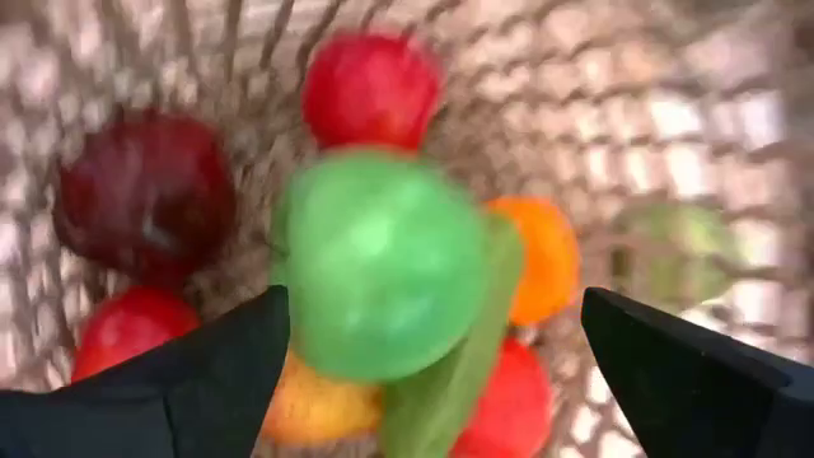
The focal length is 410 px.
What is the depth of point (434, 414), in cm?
15.7
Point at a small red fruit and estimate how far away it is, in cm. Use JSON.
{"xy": [145, 317], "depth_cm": 19.6}
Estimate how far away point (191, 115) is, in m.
0.245
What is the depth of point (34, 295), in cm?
19.4
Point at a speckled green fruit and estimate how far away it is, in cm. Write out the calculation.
Location: (379, 228)
Edges: (374, 151), (384, 380)
Apparent span = sqrt((384 - 374)^2 + (380 - 151)^2) = 229 px
True span ≈ 8.0 cm
Distance from the camera = focal length * true span / apparent span = 410 * 8.0 / 229 = 14.3 cm
